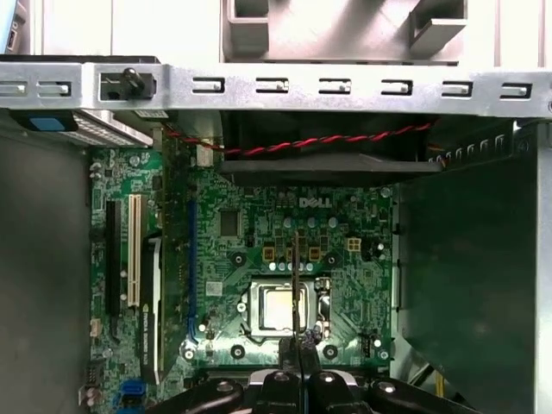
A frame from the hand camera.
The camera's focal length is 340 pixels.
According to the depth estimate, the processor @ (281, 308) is 0.271m from the camera.
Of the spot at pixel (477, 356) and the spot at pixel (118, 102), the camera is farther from the spot at pixel (477, 356).
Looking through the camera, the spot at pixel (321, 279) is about 0.274m away.
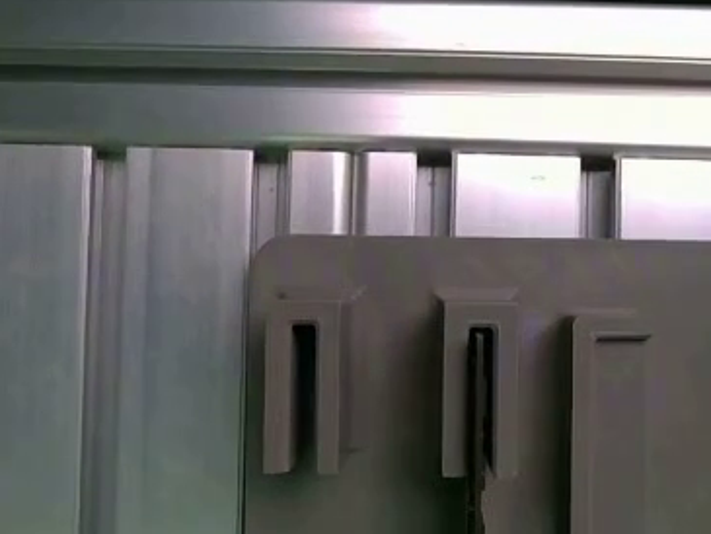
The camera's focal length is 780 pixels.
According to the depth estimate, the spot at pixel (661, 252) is 0.174m from the camera.
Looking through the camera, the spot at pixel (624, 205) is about 0.181m away.
